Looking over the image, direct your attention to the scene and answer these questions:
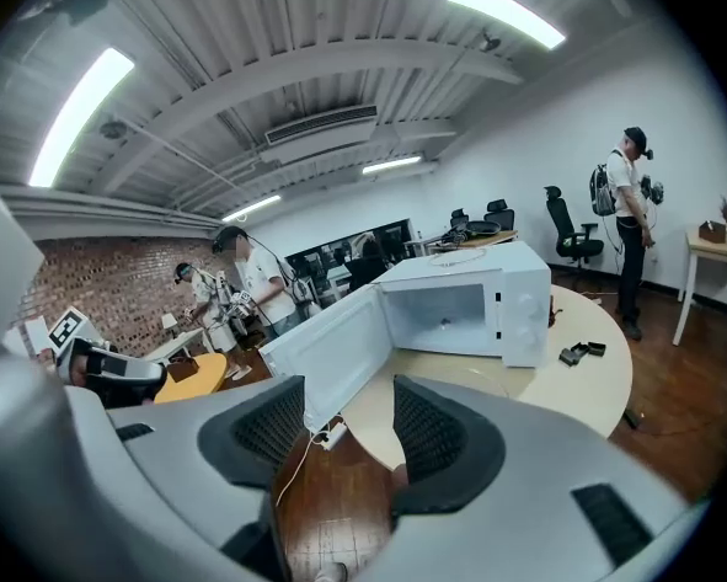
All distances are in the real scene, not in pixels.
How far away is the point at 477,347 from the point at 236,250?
1.49 m

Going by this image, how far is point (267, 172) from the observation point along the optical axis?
2.48 m

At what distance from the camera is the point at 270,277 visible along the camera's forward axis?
115.4 cm

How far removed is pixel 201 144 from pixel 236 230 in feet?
5.66

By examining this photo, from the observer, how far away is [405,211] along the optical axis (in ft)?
15.09

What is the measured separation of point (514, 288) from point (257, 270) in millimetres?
1368

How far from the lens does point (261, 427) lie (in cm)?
5.9

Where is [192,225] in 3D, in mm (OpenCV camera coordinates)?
(-3292, -1266, 2642)

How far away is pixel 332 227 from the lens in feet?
14.38

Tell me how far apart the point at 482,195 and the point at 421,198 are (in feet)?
6.13

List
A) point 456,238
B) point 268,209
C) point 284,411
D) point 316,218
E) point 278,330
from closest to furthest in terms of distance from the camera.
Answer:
point 284,411, point 278,330, point 456,238, point 268,209, point 316,218

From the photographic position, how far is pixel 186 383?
71.5cm

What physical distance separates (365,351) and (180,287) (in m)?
3.59

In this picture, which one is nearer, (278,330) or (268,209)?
(278,330)

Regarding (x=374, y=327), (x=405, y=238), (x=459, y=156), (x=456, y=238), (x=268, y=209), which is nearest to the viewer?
(x=374, y=327)

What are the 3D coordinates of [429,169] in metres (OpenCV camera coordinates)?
(1.640, -2.914, 3.891)

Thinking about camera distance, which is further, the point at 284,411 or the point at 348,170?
the point at 348,170

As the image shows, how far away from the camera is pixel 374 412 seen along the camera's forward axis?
40.7cm

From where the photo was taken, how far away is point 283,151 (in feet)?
6.62

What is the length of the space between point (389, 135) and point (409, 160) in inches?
27.65

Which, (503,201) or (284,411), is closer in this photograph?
(284,411)

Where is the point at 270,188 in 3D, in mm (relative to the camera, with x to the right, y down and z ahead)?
(-2085, -2319, 3563)

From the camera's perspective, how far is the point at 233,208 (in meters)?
3.52
